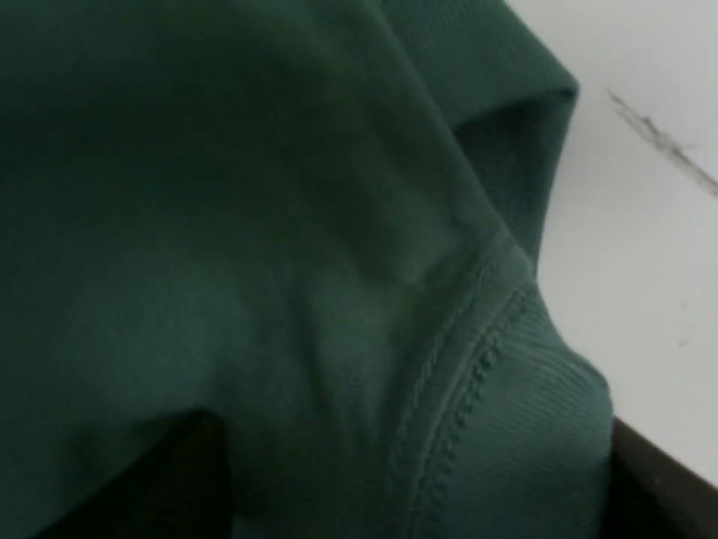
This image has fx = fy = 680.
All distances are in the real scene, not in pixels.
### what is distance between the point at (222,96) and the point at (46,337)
My estimate is 4.7 centimetres.

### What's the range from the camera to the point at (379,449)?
I'd say 9.0 centimetres.

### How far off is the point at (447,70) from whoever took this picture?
10.3 centimetres, roughly.

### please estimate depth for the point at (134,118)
That's 10.7 centimetres.

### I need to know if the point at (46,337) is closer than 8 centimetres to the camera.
no

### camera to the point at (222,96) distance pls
Close to 10.5 centimetres.

